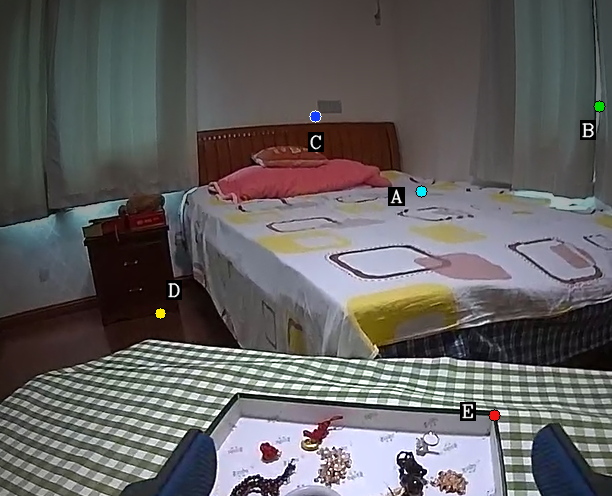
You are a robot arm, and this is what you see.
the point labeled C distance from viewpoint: 2.95 m
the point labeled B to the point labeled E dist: 1.72 m
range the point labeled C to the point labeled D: 1.59 m
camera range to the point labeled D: 2.39 m
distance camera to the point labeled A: 2.26 m
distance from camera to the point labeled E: 0.47 m
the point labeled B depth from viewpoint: 1.57 m
